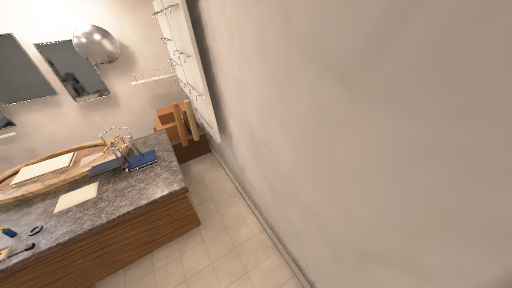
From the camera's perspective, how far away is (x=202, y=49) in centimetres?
201.8

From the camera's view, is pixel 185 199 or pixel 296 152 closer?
pixel 296 152

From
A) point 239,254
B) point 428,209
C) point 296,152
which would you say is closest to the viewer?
point 428,209

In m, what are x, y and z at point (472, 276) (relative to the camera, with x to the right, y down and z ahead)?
(0.663, 0.405, 0.553)

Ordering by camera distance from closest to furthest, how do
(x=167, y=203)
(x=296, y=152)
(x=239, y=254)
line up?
(x=296, y=152) < (x=167, y=203) < (x=239, y=254)

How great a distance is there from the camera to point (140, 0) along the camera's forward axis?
304.0cm

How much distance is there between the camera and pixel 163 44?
348.0cm

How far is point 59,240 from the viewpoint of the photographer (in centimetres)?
156.5

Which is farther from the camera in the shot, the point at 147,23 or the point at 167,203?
the point at 147,23

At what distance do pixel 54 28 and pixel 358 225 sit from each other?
4.51 m

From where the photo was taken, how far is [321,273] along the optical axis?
1503mm

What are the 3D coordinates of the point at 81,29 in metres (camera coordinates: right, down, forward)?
(-2.645, -1.735, 2.739)

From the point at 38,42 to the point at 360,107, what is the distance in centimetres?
438.5

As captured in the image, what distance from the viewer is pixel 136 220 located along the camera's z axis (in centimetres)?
188.1

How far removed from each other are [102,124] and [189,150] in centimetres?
185.3

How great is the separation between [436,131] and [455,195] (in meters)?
0.20

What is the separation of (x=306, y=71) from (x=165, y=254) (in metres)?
2.57

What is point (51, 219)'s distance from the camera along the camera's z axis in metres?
1.75

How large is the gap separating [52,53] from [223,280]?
13.228 ft

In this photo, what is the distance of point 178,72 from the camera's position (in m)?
3.07

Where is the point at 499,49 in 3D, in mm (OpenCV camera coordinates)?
(488, -189, 362)

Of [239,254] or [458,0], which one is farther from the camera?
[239,254]

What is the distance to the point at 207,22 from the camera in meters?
1.61
